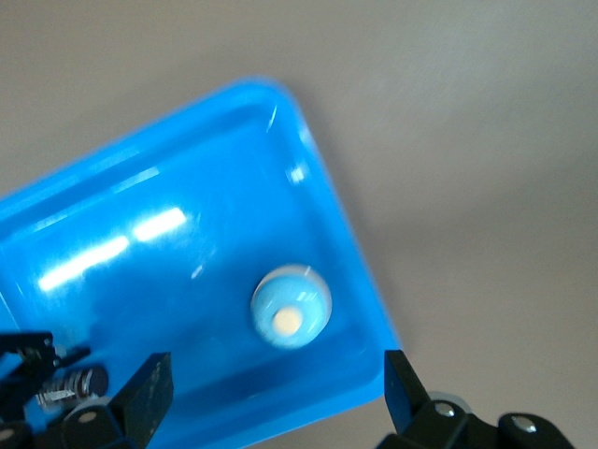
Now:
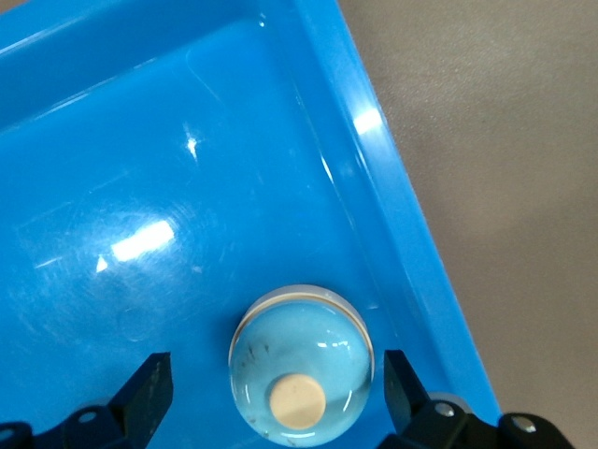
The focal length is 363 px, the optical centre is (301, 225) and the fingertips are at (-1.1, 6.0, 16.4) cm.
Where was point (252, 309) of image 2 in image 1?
[264, 279]
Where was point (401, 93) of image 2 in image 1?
[343, 159]
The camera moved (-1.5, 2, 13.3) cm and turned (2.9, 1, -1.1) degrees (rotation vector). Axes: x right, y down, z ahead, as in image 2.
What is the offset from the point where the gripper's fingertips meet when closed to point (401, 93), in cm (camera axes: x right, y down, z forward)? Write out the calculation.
Match in image 1: (343, 159)
Lens distortion: small
Without the rotation = (343, 159) rotated by (-2.9, -1, 1.1) degrees = (337, 179)
Disparity in y = 179 − 93 = 86 px
Pixels from centre = 179 − 225 = -46 px
Depth = (focal length × move down − pixels from centre × move ahead) ÷ disparity = (363 × 2 − (-46) × 13.3) ÷ 86 = (726 − (-611.8)) ÷ 86 = 1337.8 ÷ 86 = 15.6 cm
Right of the camera = (x − centre x) × depth ÷ focal length = (401 − 301) × 15.6 ÷ 363 = 4.3 cm
Down from the camera = (y − centre y) × depth ÷ focal length = (93 − 225) × 15.6 ÷ 363 = -5.7 cm
Offset = (right, down, depth) − fingertips = (4.3, -5.7, 15.6) − (-1.1, 6.0, 16.4) = (5.4, -11.7, -0.8) cm
Between the fingers? no
